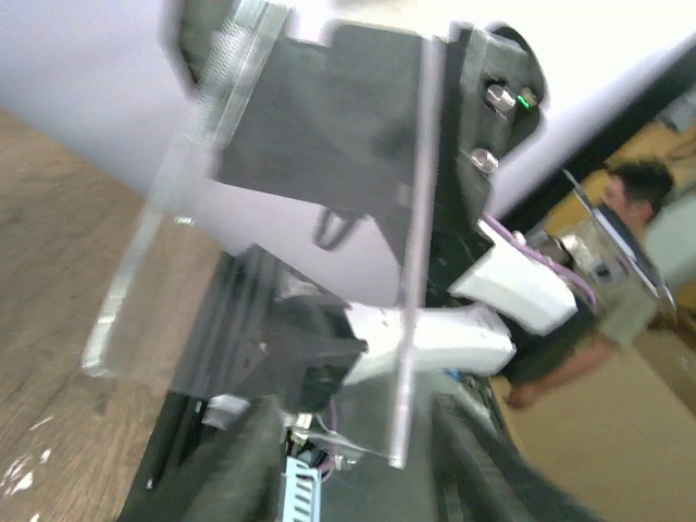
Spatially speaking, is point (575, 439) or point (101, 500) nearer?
point (101, 500)

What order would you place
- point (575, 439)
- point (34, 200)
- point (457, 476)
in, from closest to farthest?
point (457, 476) → point (34, 200) → point (575, 439)

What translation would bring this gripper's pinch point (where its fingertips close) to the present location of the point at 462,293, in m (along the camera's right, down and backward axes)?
(0.090, -0.012, -0.253)

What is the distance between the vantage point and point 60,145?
527 millimetres

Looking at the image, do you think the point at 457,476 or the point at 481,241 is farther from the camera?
the point at 481,241

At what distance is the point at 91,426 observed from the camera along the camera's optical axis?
0.321m

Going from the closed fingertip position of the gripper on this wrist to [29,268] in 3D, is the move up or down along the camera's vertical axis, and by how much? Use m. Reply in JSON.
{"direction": "up", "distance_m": 0.032}

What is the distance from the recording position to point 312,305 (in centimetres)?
37.8

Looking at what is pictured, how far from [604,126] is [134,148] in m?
0.672

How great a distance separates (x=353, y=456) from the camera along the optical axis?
1.577ft

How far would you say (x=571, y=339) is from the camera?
430 millimetres

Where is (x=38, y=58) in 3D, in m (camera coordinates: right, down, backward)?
(-0.391, -0.257, -0.525)

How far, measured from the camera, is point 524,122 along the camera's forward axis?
0.240 metres

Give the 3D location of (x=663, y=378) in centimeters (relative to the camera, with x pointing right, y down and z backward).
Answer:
(126.6, 46.4, -171.1)

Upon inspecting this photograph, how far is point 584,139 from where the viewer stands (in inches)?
24.52

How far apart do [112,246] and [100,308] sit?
0.095 m

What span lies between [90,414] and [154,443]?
5.4cm

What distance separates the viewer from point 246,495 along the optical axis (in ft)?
0.216

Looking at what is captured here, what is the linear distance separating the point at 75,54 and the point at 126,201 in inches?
7.57

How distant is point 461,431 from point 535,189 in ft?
2.167

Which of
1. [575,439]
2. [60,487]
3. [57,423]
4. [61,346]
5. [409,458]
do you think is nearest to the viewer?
[60,487]

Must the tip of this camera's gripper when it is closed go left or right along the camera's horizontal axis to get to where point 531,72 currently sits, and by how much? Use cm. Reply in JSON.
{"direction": "right", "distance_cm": 9.3}

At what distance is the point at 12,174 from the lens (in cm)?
44.0

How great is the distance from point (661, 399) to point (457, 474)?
207.5cm

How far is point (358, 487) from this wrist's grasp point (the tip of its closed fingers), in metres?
0.418

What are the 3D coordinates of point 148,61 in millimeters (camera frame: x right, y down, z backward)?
(-259, -259, -536)

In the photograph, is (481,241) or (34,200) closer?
(481,241)
